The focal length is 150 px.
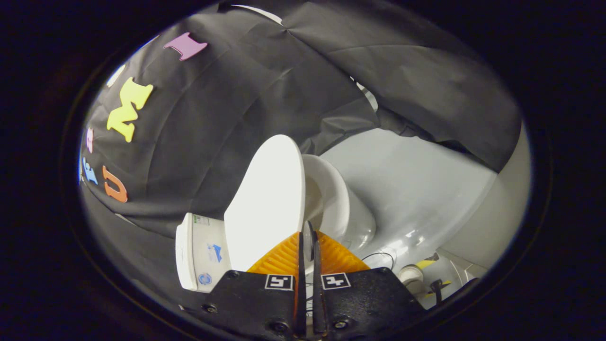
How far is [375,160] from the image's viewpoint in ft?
2.087

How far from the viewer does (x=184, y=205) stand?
84.7 cm

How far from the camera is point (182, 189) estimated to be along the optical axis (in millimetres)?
770

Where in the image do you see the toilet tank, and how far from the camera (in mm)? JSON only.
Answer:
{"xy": [200, 253], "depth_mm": 339}

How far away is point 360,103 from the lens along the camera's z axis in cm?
68.2

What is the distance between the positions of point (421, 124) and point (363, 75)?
11.42 inches

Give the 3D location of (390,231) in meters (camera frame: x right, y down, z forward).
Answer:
(0.299, 0.244, 0.452)

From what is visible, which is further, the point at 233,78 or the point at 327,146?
the point at 327,146

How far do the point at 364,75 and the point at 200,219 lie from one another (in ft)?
2.881

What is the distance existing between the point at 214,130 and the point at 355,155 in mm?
764

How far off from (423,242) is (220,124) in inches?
42.80

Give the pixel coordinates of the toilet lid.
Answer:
[270,198]

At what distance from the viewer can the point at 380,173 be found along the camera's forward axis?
593mm

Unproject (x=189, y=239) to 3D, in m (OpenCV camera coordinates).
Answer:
(-0.401, 0.263, 0.346)

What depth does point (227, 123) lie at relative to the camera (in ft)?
2.317

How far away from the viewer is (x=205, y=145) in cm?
71.3

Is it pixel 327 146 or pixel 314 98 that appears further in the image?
pixel 327 146

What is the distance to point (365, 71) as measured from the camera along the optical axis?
0.385 meters

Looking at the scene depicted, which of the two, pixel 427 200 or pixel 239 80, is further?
pixel 239 80
